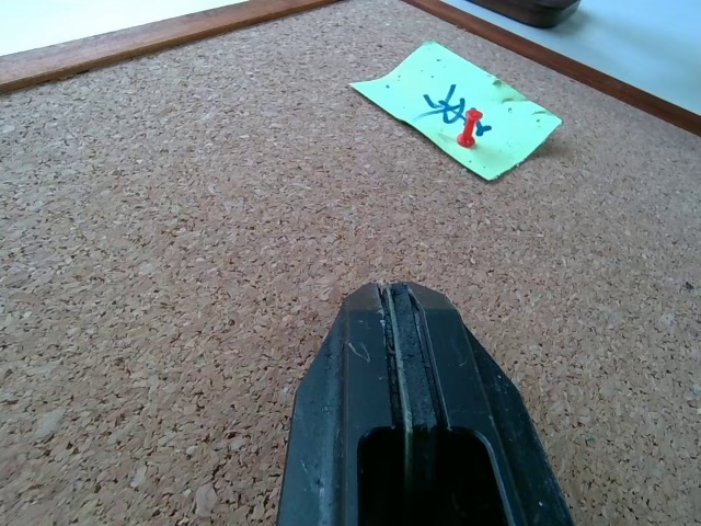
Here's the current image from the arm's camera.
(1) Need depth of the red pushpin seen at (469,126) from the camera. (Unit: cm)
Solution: 16.4 centimeters
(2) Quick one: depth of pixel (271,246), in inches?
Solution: 4.7 inches
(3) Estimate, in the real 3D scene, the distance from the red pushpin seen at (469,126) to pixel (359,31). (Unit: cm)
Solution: 9.8 centimeters
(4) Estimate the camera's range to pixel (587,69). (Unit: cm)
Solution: 23.7 centimeters
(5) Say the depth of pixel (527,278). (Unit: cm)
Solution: 12.7 centimeters
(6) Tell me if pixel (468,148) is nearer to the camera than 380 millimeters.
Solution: yes
